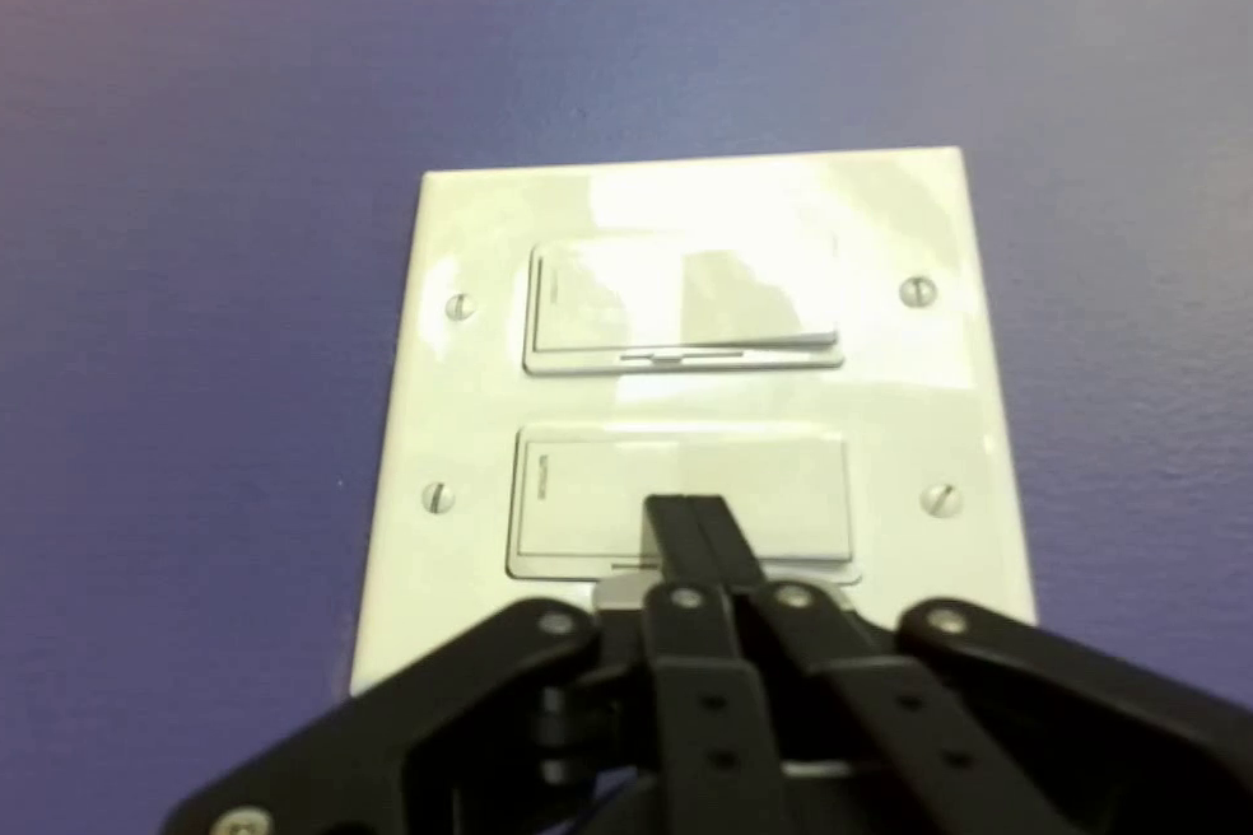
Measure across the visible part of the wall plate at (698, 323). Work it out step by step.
Actual size ~ 12.3 cm
Edges: (387, 432), (994, 368)
Size in pixels = sqrt((994 - 387)**2 + (432 - 368)**2) = 610 px
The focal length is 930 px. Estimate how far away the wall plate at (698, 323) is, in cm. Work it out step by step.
Depth = focal length * actual size / size in pixels = 930 * 12.3 / 610 = 18.8 cm
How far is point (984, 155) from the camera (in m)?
0.210
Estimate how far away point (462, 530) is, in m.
0.187
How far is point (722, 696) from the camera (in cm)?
9.7
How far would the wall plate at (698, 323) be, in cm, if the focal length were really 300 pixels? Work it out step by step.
Depth = focal length * actual size / size in pixels = 300 * 12.3 / 610 = 6.0 cm
